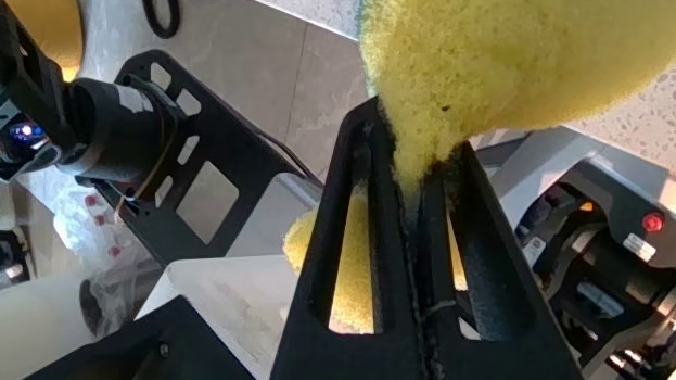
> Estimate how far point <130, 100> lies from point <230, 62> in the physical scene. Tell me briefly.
It comes to 128.9 centimeters.
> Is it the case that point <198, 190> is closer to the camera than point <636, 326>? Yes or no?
yes
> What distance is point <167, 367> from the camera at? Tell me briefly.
It's roughly 30.2 centimeters from the lens.
